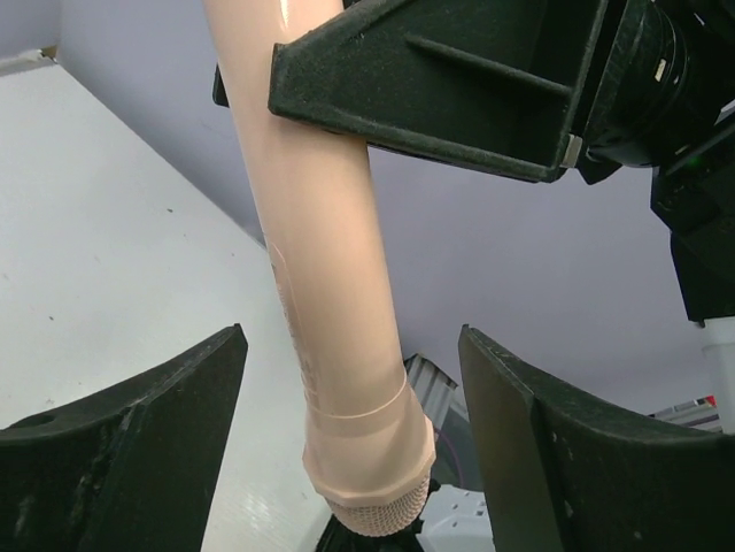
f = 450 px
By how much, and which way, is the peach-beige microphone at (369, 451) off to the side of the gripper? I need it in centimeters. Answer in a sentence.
To be in line with the peach-beige microphone, the fingertips should slide 0.6 centimeters to the right.

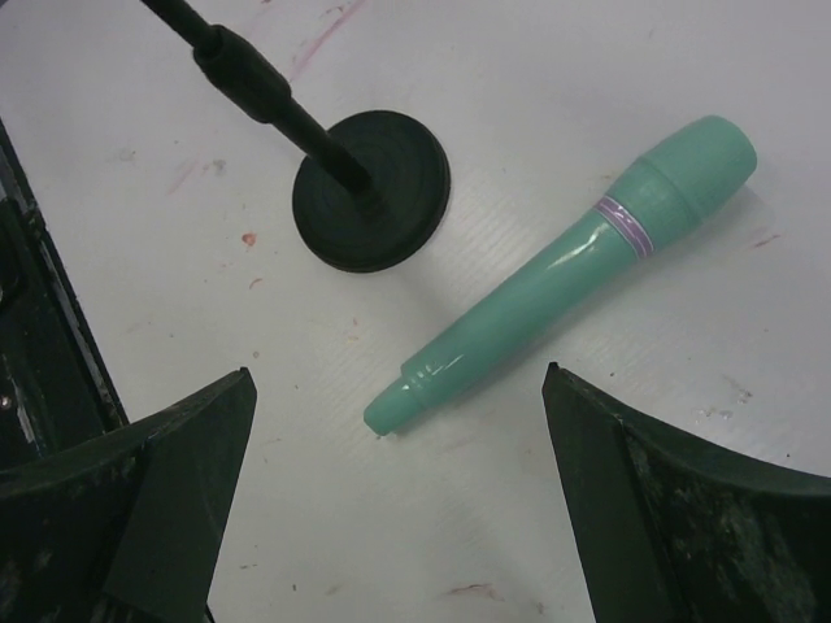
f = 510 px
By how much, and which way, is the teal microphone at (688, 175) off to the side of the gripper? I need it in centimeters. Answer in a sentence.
To be in line with the teal microphone, the fingertips should slide 13.1 centimeters to the right.

